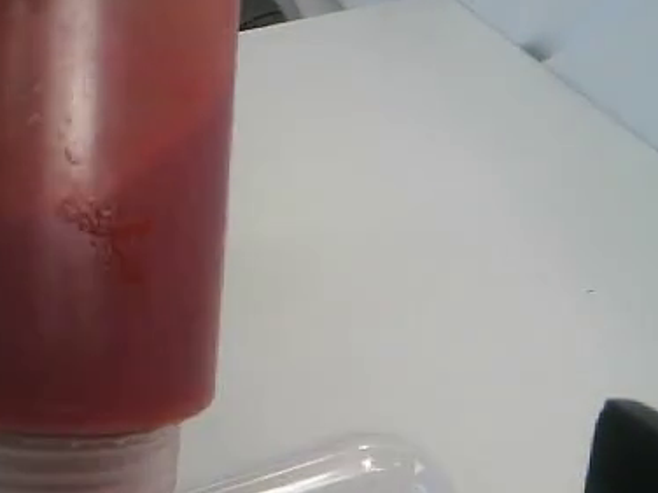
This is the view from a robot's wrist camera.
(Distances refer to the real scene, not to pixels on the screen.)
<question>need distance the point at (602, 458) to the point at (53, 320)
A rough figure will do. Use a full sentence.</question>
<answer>Between the point at (602, 458) and the point at (53, 320), the distance is 0.09 m.</answer>
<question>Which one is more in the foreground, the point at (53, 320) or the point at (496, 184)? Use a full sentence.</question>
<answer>Checking the point at (53, 320) against the point at (496, 184), the one with less depth is the point at (53, 320).</answer>
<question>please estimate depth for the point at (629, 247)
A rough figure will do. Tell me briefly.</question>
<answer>The scene depth at the point at (629, 247) is 0.53 m.</answer>
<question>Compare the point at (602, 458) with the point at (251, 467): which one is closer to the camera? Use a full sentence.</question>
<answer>Of the point at (602, 458) and the point at (251, 467), the shallower in depth is the point at (602, 458).</answer>
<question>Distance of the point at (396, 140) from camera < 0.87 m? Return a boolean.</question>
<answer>true</answer>
